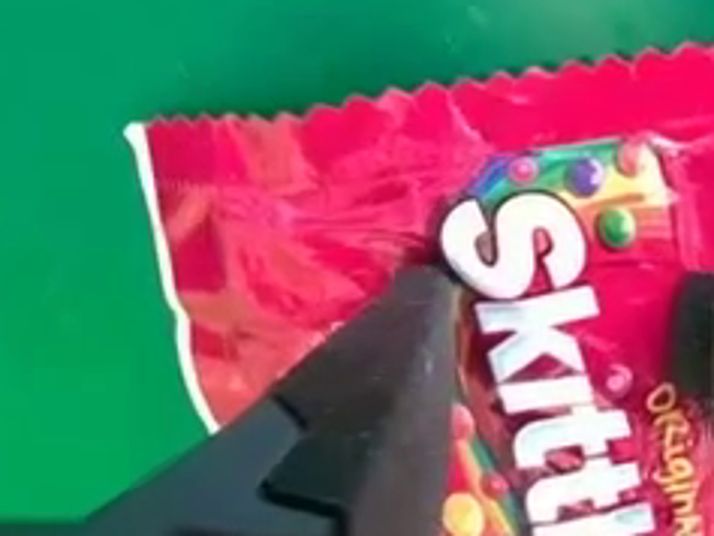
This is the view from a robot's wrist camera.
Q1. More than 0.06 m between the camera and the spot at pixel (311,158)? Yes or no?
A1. Yes

